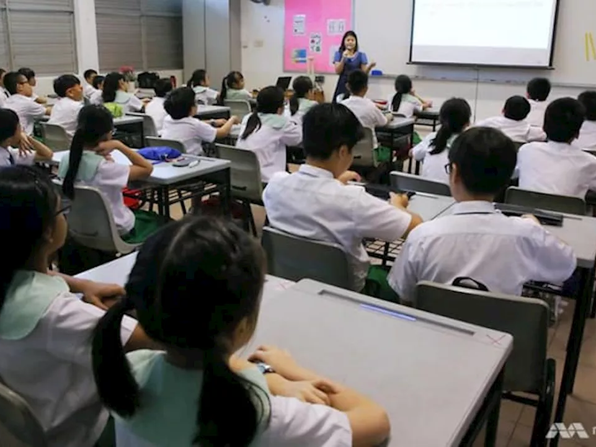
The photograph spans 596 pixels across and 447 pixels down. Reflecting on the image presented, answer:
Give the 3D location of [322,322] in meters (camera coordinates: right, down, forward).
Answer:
(0.06, 0.22, 1.31)

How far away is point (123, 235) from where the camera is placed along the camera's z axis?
2.79 meters

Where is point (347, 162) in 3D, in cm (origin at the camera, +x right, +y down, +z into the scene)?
(18, -22, 212)

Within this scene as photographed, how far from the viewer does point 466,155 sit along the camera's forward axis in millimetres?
1816

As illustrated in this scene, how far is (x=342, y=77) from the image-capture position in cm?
713

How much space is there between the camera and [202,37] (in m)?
9.43

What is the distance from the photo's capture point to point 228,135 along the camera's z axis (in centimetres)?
440

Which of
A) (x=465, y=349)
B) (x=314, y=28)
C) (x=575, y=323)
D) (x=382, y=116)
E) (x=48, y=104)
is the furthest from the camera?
(x=314, y=28)

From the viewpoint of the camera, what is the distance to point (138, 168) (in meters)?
2.85

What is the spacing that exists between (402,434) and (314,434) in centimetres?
18

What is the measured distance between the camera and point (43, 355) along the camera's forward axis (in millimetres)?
1135

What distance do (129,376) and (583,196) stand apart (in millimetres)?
2771

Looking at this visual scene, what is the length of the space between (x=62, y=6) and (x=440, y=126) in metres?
6.27

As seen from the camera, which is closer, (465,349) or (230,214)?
(465,349)

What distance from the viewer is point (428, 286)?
1540mm

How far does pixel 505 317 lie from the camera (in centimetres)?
152

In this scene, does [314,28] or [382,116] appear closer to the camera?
[382,116]

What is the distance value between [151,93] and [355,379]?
6.67 metres

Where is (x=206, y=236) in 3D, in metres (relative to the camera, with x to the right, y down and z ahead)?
(-0.13, 0.02, 0.80)

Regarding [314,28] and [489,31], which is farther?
[314,28]

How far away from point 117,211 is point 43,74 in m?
5.94

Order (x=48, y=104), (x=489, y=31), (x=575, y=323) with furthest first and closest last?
(x=489, y=31), (x=48, y=104), (x=575, y=323)

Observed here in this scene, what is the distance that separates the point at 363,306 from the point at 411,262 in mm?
435
